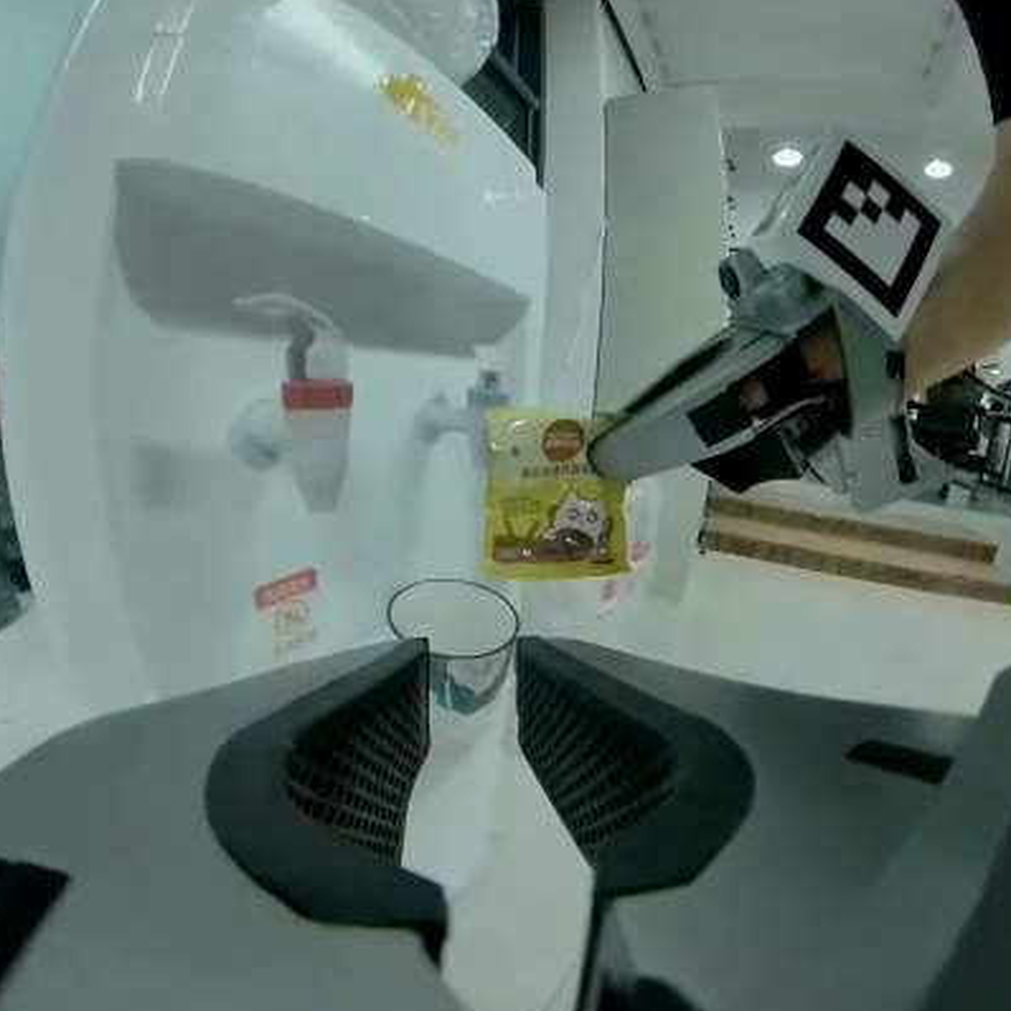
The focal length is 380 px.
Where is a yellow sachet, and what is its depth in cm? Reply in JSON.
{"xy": [552, 501], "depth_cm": 20.6}
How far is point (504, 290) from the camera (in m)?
0.246
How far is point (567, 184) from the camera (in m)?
1.315
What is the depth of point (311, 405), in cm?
11.9
